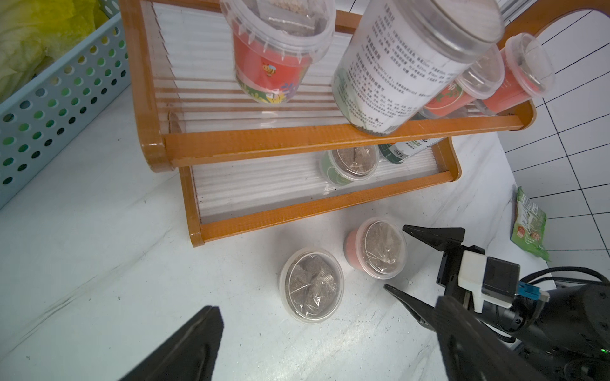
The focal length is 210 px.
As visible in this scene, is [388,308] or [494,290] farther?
[388,308]

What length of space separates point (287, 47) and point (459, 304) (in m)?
0.145

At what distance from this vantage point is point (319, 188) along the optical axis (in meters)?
0.348

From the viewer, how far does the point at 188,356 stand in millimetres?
70

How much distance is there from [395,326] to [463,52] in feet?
1.198

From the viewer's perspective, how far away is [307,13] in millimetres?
135

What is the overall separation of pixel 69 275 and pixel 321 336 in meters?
0.296

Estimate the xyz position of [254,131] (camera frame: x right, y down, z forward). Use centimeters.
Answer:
(-4.5, -4.2, 16.2)

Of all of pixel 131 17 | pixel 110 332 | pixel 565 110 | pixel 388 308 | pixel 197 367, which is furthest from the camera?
pixel 565 110

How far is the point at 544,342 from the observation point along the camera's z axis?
0.741 feet

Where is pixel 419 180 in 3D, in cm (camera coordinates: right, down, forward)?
(20.8, -1.9, 41.9)

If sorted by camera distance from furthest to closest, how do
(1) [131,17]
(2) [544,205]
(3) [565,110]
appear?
(2) [544,205], (3) [565,110], (1) [131,17]

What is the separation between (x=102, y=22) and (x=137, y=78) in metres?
0.237

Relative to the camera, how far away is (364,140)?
199 mm

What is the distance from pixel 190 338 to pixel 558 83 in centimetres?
82.6

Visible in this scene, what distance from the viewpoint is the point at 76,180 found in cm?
23.6

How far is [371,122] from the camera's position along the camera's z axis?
18.8cm

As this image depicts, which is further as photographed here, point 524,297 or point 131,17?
point 524,297

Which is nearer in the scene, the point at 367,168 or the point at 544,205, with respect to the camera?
the point at 367,168

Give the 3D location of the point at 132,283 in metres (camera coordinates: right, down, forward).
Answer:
(-0.200, 0.095, 0.235)

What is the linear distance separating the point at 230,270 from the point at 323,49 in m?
0.255

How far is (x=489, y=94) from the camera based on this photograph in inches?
8.13

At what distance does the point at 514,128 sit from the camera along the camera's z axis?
1.058 ft
